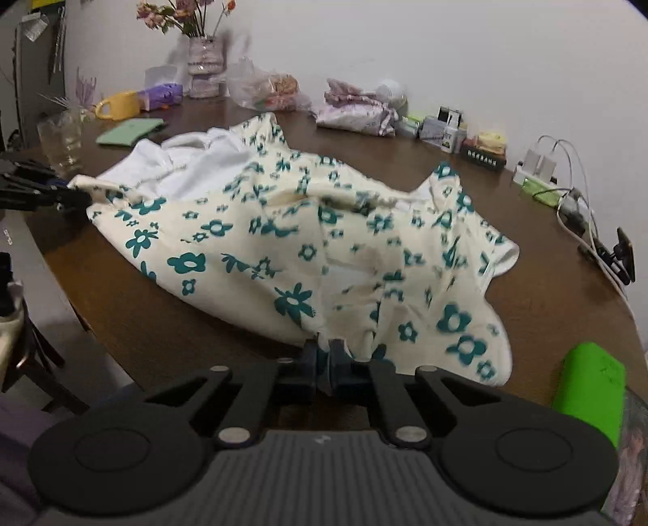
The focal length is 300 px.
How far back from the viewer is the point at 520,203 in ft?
1.481

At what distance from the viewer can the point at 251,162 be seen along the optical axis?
373 millimetres

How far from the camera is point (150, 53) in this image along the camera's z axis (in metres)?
0.980

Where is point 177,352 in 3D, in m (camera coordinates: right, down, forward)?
(-0.092, 0.047, 0.169)

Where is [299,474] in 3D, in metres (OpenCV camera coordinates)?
(-0.005, 0.035, 0.045)

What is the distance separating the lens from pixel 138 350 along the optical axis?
0.164 m

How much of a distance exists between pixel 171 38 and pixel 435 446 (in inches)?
60.43

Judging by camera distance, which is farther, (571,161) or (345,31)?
(345,31)

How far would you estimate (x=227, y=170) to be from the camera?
0.358 m

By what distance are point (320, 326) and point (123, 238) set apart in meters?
0.189

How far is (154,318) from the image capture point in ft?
0.606

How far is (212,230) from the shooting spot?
0.236 meters

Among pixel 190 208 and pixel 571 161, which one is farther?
pixel 571 161

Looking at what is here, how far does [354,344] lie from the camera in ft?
0.521

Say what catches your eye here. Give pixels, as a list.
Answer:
- green case (591, 389)

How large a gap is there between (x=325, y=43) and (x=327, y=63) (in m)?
0.063

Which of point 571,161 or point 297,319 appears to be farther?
point 571,161

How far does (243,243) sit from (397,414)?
18.9 cm
